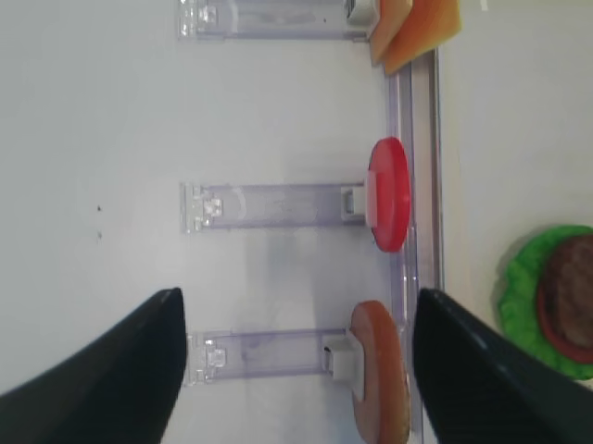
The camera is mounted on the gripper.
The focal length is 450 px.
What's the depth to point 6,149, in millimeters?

346

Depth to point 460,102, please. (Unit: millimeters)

381

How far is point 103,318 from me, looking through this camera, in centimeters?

34.8

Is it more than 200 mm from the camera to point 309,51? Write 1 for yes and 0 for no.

1

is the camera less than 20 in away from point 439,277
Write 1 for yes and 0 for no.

1

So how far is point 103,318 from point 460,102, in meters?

0.334

